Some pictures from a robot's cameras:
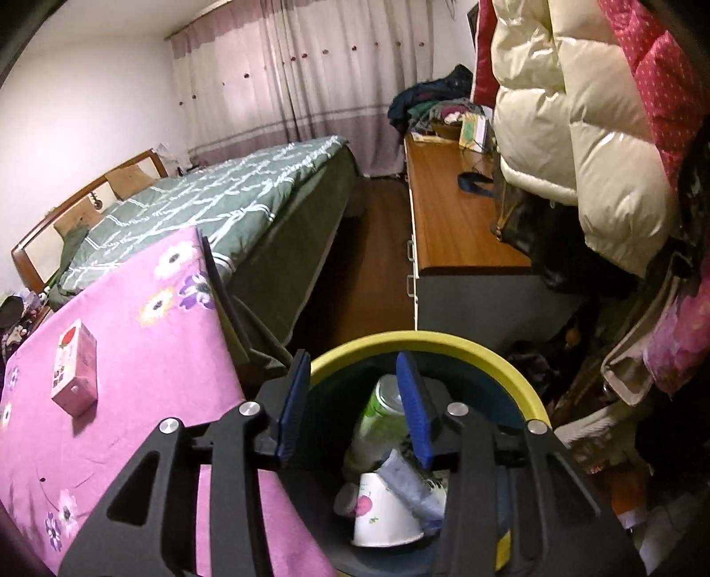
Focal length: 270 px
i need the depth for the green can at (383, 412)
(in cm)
22.7
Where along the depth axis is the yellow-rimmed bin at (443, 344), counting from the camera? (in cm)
23.0
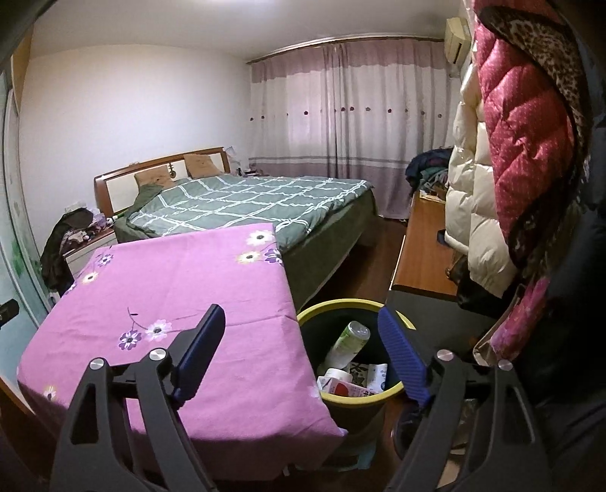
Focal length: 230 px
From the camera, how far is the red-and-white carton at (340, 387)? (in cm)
32.3
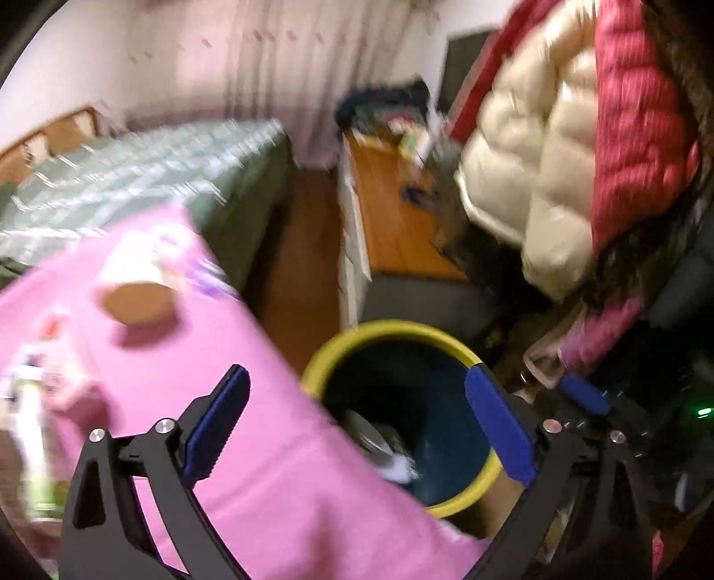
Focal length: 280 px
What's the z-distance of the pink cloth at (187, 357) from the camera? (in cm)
20.2
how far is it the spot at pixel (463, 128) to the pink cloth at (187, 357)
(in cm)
67.3
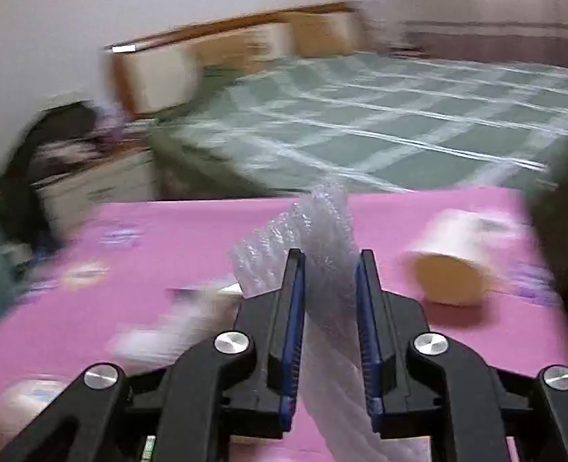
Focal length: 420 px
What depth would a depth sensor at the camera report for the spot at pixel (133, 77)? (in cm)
215.5
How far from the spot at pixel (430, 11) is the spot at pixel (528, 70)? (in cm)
150.3
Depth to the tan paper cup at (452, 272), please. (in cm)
34.8
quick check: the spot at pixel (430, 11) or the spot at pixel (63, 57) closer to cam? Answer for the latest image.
spot at pixel (63, 57)
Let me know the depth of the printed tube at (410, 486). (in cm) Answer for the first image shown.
21.2
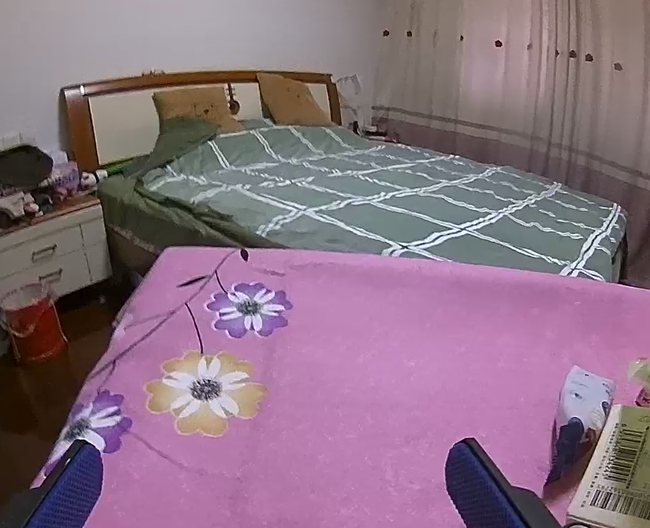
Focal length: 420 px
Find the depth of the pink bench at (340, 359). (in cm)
26.8
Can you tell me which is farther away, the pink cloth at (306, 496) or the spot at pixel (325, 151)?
spot at pixel (325, 151)
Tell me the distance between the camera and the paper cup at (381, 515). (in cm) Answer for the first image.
19.2
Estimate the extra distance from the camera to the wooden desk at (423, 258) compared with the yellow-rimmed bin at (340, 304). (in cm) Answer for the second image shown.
37.6
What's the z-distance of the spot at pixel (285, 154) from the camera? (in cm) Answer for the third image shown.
169.6
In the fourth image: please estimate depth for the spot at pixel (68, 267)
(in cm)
55.6
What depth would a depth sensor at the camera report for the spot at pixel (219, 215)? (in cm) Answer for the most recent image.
116.9
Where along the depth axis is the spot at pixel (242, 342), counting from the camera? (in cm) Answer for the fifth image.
27.8
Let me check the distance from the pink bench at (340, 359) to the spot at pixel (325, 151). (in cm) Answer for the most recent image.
202.0
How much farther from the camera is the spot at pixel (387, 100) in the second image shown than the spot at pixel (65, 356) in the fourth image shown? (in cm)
191.8
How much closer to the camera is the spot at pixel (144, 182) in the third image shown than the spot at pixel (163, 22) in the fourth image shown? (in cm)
138.9
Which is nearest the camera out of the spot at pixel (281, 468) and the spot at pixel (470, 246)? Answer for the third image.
spot at pixel (281, 468)
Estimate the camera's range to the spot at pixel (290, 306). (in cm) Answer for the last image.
31.5
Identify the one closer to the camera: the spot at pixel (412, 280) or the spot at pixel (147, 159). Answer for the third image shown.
spot at pixel (412, 280)
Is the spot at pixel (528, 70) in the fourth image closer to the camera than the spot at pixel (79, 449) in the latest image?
no
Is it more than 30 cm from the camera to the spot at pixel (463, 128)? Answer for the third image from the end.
yes
